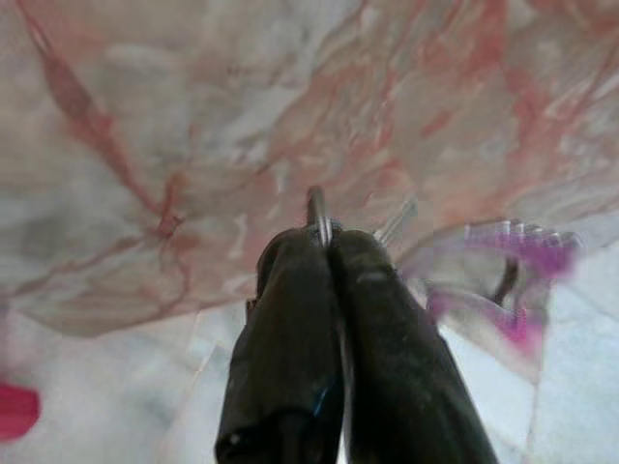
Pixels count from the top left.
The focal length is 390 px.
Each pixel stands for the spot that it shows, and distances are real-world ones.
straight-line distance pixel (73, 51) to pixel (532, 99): 11.5 in.
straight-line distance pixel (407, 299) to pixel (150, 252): 11.8 in.
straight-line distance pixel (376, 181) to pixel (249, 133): 5.3 in.
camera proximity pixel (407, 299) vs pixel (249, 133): Pixel (407, 299).
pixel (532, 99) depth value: 11.2 in.
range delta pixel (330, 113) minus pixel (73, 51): 3.0 in.
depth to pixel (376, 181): 12.8 in.
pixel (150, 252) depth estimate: 12.8 in.
